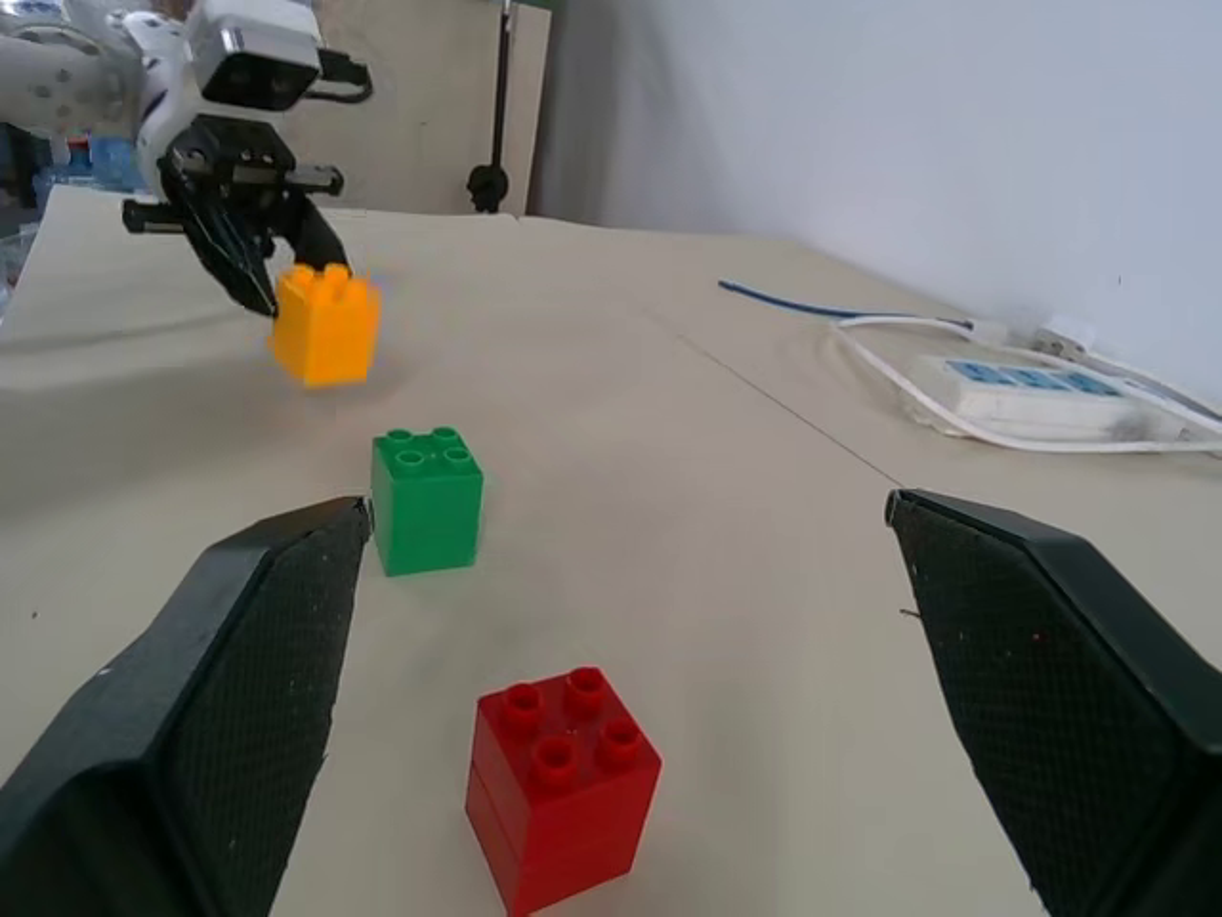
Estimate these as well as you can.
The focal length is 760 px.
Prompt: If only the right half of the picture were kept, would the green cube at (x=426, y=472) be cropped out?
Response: yes

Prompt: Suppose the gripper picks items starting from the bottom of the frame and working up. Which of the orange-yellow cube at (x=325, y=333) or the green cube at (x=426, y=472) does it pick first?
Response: the green cube

